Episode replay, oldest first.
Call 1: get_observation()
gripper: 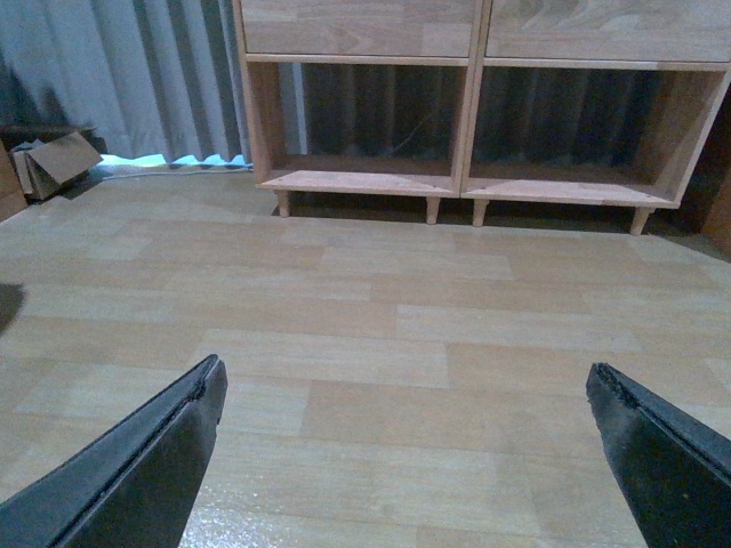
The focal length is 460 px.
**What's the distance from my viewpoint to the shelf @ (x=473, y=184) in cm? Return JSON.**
{"result_cm": 136.7}

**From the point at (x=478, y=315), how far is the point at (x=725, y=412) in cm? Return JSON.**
{"result_cm": 44.7}

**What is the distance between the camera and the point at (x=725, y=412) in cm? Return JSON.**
{"result_cm": 75.3}

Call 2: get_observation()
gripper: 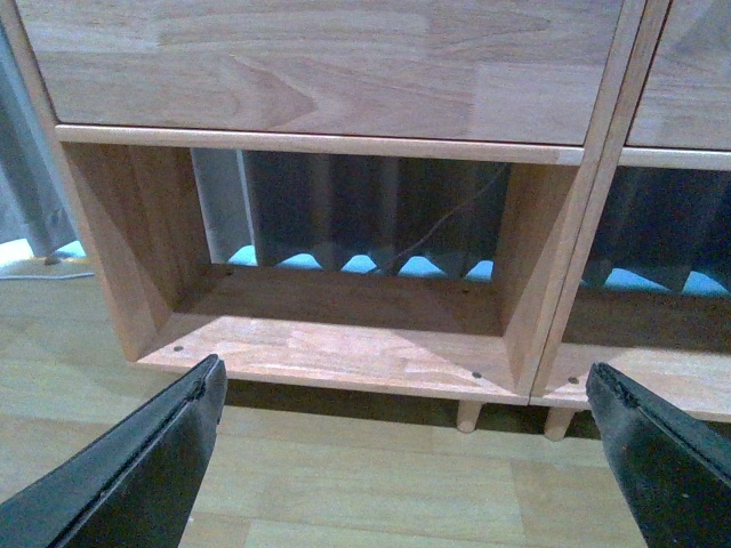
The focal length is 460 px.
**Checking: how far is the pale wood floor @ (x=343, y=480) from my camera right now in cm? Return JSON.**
{"result_cm": 65.3}

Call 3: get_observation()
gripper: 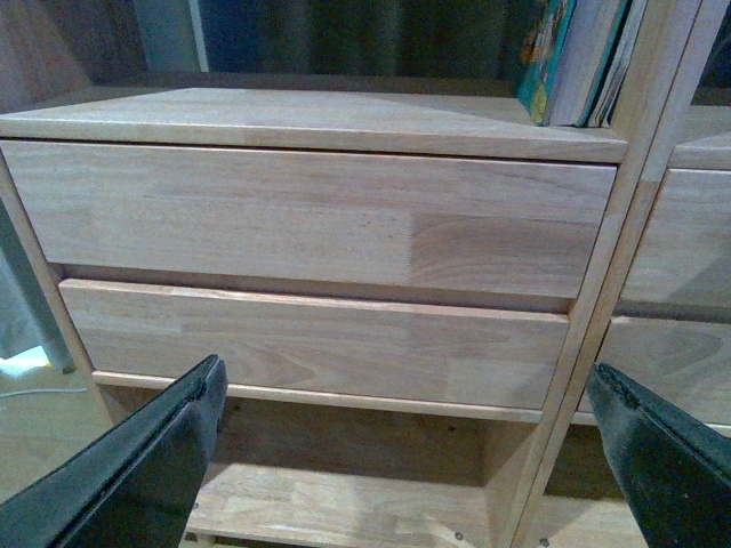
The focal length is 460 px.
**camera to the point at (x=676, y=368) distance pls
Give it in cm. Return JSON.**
{"result_cm": 47.2}

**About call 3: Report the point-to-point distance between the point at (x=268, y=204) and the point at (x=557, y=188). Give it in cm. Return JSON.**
{"result_cm": 25.3}

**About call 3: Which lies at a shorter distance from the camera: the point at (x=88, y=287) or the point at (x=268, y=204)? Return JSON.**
{"result": "point at (x=268, y=204)"}

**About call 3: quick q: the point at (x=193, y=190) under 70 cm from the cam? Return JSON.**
{"result": true}

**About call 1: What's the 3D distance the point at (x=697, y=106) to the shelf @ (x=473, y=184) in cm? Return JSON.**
{"result_cm": 60.1}

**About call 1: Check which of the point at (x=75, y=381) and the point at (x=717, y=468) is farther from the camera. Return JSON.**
{"result": "point at (x=75, y=381)"}

